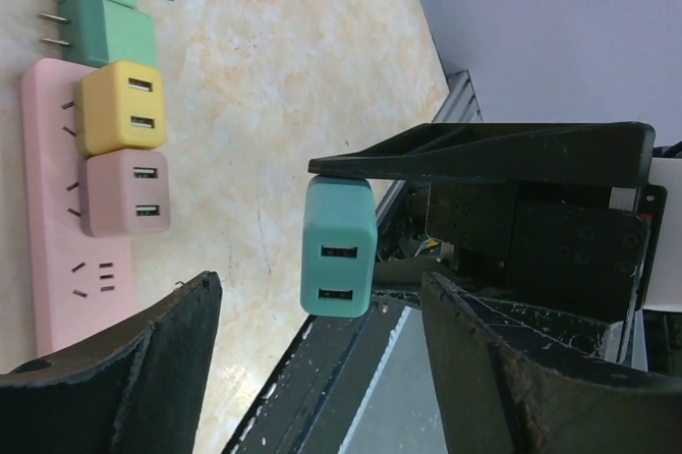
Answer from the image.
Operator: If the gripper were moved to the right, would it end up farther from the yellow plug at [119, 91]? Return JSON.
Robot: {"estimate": true}
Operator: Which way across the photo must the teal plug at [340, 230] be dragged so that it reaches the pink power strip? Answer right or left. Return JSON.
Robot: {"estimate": "left"}
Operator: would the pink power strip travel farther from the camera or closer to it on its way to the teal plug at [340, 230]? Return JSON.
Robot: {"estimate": "closer"}
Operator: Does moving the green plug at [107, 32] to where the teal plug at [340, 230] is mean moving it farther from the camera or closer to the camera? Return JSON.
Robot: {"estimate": "closer"}
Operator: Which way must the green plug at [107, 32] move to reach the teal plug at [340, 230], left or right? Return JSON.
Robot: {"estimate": "right"}
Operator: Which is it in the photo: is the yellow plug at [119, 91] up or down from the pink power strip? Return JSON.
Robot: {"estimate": "up"}
